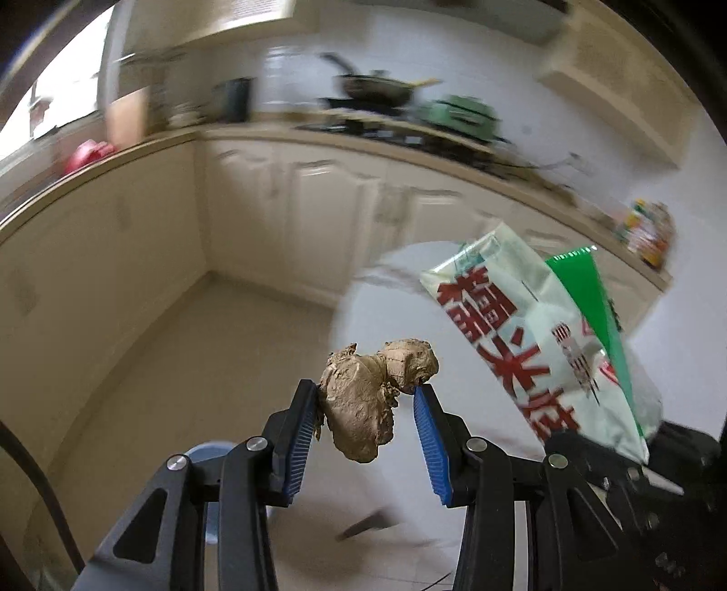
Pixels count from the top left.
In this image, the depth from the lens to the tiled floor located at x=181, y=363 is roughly thirty-seven inches.
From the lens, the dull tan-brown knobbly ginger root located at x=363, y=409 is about four inches away.
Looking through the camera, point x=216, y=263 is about forty-six inches away.
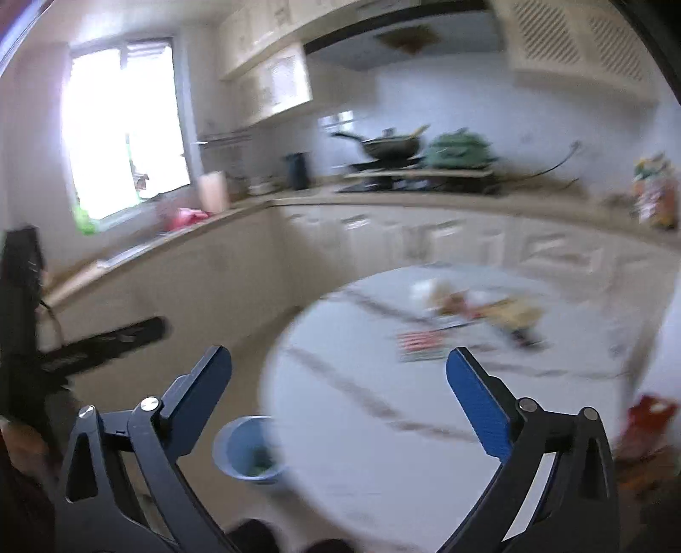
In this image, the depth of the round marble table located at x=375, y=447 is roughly nine inches.
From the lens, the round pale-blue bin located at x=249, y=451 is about twenty-nine inches away.
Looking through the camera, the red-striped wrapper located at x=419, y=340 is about fifteen inches away.
